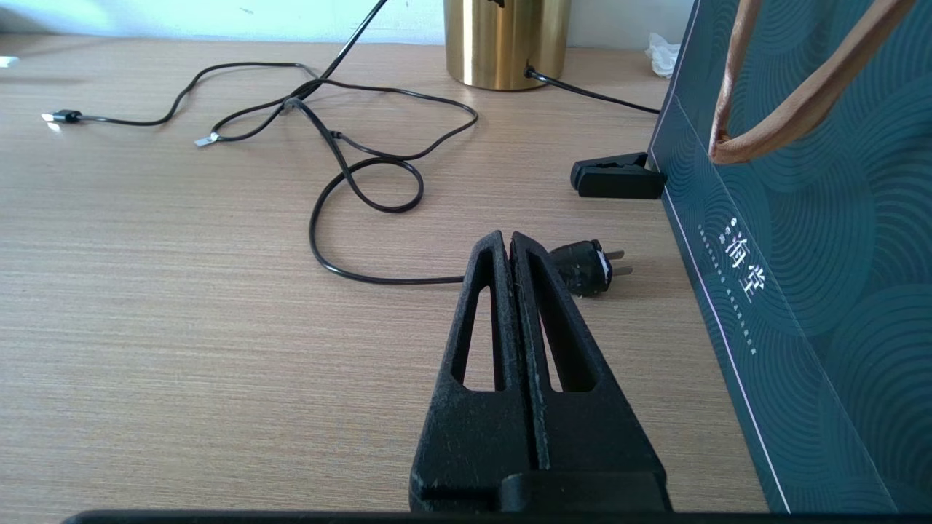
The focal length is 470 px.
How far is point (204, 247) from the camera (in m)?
0.31
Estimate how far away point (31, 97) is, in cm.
45.1
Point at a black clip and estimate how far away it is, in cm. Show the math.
Position in the image: (613, 177)
Endpoints: (571, 175), (665, 175)
Apparent size = 665 - 571 = 94 px
Real size: about 6.6 cm
Depth = focal length * real size / apparent size = 470 * 6.6 / 94 = 33.0 cm
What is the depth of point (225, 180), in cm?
35.8
